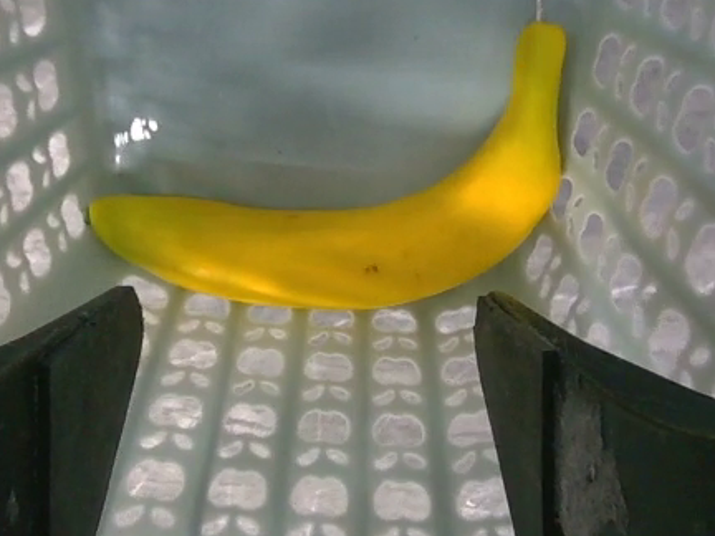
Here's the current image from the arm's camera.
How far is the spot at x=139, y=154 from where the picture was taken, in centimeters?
22.6 cm
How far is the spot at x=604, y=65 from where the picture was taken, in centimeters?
19.0 cm
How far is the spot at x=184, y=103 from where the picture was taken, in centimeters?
21.4 cm
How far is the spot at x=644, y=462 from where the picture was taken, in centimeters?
7.6 cm
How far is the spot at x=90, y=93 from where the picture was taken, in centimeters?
20.8 cm
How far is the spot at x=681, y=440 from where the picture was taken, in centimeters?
6.8 cm
